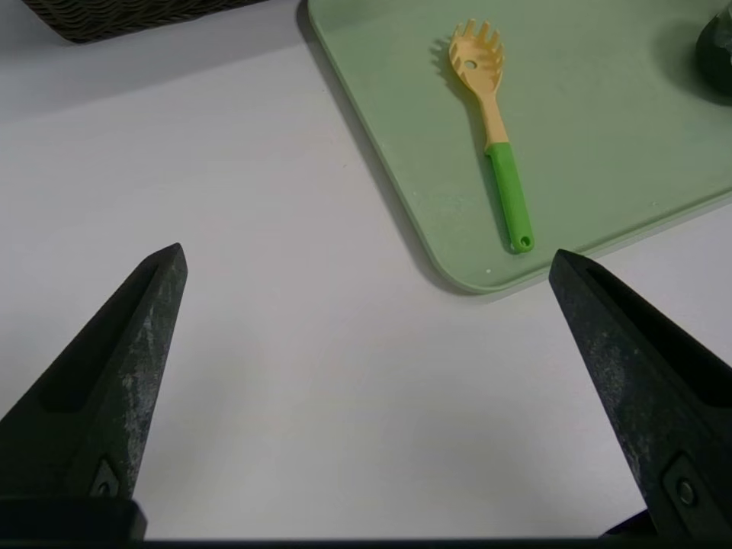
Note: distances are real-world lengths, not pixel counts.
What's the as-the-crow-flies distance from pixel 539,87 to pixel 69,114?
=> approx. 33.4 centimetres
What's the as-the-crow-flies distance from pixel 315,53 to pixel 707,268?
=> approx. 30.9 centimetres
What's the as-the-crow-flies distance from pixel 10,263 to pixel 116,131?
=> approx. 10.7 centimetres
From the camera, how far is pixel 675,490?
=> approx. 8.5 centimetres
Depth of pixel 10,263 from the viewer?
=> approx. 27.4 centimetres
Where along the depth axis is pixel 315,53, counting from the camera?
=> approx. 35.8 centimetres
